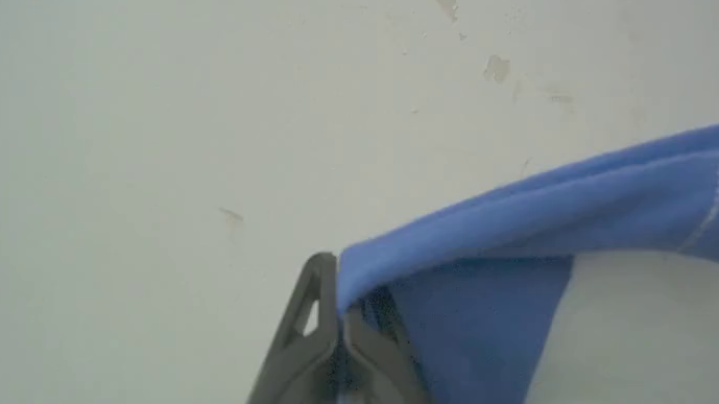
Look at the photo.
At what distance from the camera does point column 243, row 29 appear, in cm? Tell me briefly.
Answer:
35.4 centimetres.
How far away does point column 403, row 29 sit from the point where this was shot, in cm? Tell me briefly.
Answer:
37.7 centimetres from the camera.
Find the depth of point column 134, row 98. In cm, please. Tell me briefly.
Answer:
34.5 centimetres from the camera.
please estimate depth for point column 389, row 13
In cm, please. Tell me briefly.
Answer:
About 37.4 centimetres from the camera.
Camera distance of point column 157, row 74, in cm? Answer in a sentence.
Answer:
It's about 34.6 centimetres away.
